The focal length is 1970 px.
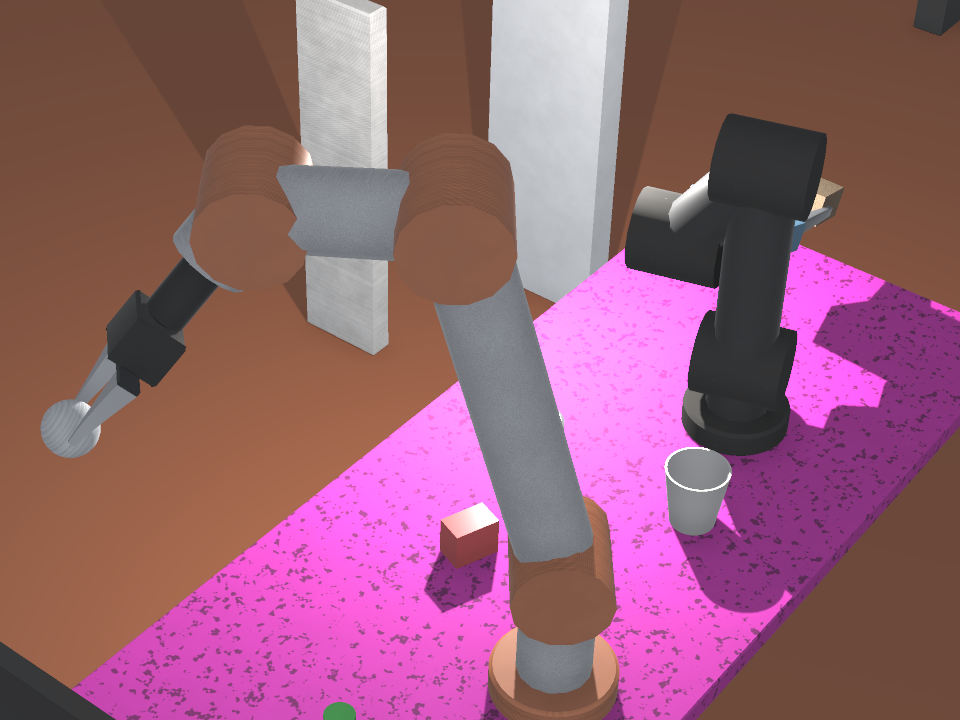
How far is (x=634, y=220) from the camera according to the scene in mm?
2352

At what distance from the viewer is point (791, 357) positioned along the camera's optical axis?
2.431 metres

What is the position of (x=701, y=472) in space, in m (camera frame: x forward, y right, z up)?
(2.345, 0.264, -0.134)

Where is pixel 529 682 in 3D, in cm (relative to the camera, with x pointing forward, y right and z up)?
(208.9, 5.3, -34.2)

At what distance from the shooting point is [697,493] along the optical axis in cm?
227.4

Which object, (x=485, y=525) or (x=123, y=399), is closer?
(x=123, y=399)

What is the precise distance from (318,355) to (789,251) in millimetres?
1465

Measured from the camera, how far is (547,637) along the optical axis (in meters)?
2.006

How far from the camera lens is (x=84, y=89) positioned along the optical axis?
14.176 ft

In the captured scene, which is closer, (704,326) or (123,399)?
(123,399)

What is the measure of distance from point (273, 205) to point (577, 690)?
2.151 feet

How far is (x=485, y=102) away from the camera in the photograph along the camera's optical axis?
4.320 meters

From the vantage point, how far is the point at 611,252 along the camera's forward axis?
3.885 m

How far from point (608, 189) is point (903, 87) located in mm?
1148

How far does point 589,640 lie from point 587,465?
1.312 ft

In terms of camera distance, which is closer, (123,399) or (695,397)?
(123,399)

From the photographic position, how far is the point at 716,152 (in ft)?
7.244
